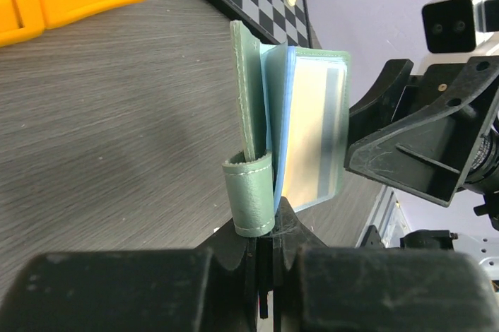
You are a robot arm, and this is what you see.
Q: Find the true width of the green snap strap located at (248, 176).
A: 14 millimeters
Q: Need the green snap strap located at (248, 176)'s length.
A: 23 millimeters
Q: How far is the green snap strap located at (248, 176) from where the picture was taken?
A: 89 millimeters
